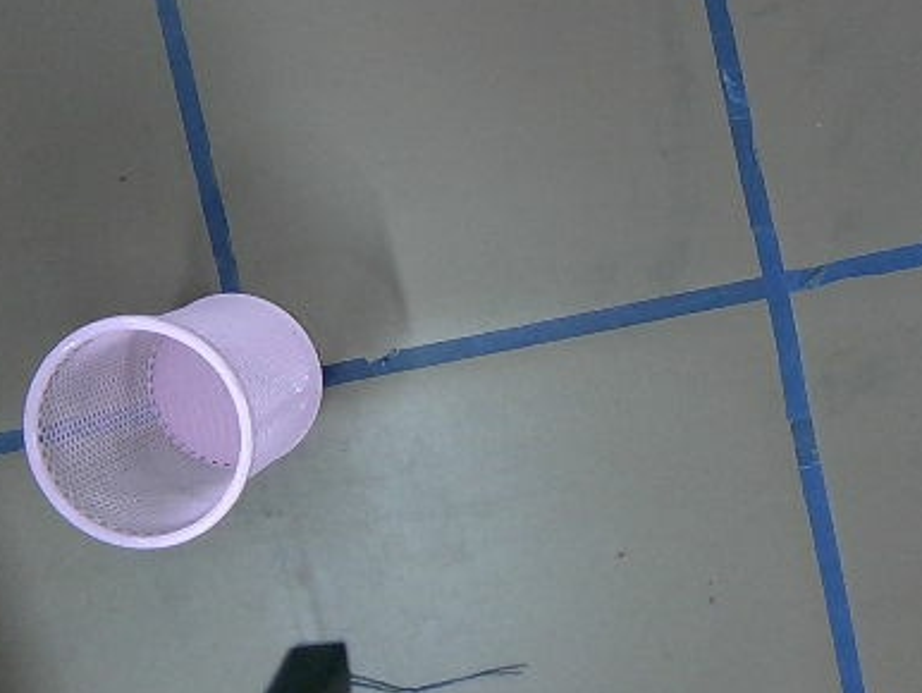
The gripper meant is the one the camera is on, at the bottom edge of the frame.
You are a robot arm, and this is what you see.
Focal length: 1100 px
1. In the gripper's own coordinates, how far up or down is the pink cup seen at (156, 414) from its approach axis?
Down 0.045 metres
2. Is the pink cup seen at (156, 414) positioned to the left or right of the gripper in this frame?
Left
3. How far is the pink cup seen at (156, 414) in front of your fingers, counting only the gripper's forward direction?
~0.349 metres
